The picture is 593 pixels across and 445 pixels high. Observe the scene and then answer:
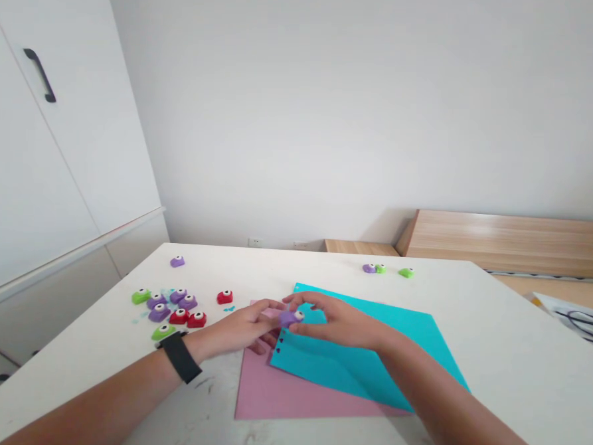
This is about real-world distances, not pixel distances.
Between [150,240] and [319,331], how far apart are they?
0.997 meters

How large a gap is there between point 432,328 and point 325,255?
0.311 meters

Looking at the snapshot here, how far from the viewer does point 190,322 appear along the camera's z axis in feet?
1.250

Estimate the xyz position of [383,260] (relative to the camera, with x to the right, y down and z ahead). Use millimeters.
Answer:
(261, 151, 652)

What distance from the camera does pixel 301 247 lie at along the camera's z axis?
1299 millimetres

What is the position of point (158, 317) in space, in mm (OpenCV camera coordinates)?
(-261, 236, 380)

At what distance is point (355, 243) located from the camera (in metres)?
1.299

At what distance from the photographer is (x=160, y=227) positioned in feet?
3.350

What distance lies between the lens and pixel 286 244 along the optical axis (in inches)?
52.15

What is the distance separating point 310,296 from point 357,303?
0.205 m

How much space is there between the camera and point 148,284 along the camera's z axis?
1.564ft

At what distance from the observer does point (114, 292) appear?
1.447ft

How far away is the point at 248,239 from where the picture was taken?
134.7 centimetres

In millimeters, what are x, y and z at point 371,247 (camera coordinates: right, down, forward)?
(448, 197, 1281)

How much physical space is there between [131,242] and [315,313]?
912 millimetres

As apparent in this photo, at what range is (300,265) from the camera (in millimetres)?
601
